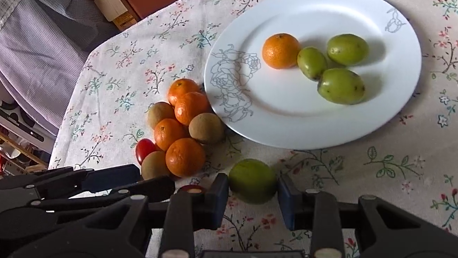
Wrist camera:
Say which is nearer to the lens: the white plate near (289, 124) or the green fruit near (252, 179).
The green fruit
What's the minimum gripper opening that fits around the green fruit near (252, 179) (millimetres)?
28 millimetres
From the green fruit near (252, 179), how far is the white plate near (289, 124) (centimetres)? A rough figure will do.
7 centimetres
